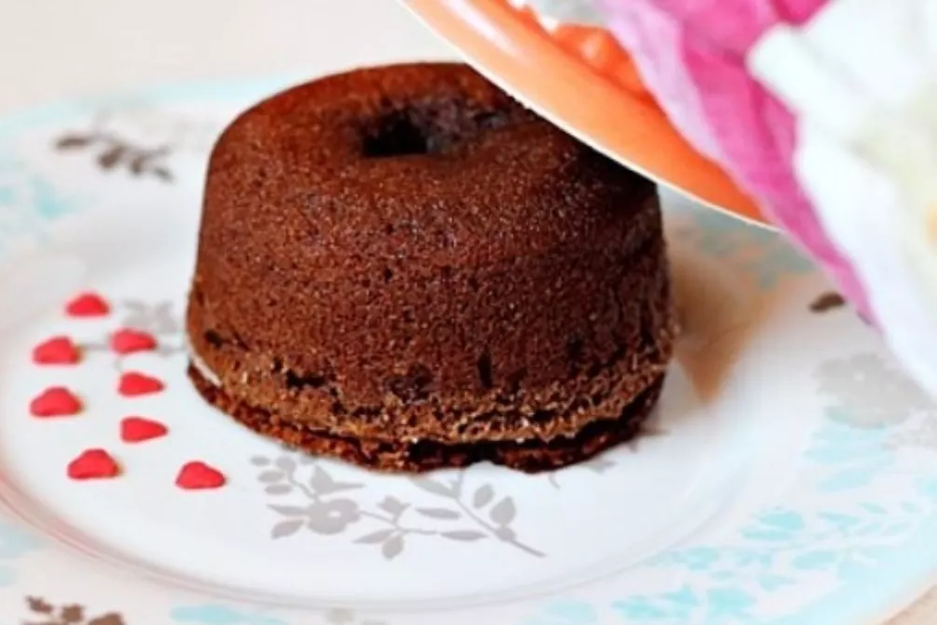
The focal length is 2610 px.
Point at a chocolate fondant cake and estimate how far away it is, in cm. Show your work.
Position in the image: (425, 278)
Edge pixels: (201, 224), (670, 334)
Span in pixels = √((670 - 201)² + (334 - 224)²) = 482 px
Physical span ≈ 7.8 cm
Depth = focal length × physical span / span in pixels = 2610 × 7.8 / 482 = 42.2 cm
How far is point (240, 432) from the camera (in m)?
0.439
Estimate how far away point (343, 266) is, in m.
0.416
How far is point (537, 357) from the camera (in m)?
0.421
